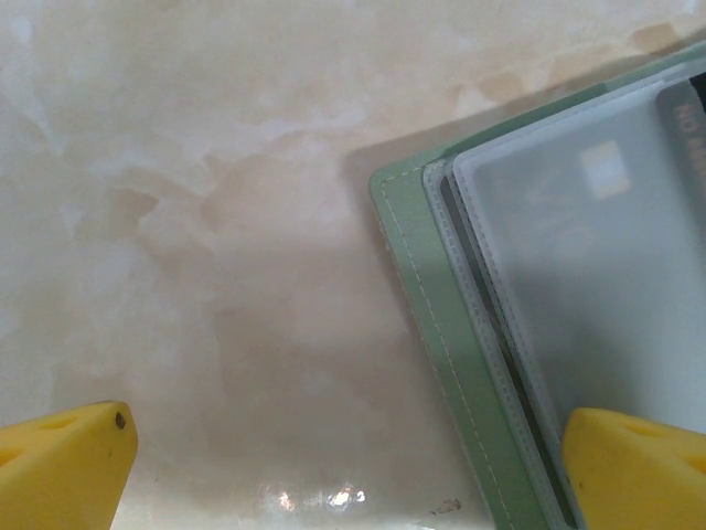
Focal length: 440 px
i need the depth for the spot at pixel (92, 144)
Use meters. 0.113
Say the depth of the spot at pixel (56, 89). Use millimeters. 114
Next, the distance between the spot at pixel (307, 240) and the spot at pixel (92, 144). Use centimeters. 6.3
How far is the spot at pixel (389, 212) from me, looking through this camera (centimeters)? 10.6
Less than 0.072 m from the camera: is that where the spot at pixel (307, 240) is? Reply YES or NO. NO
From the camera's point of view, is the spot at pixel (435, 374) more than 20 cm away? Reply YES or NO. NO
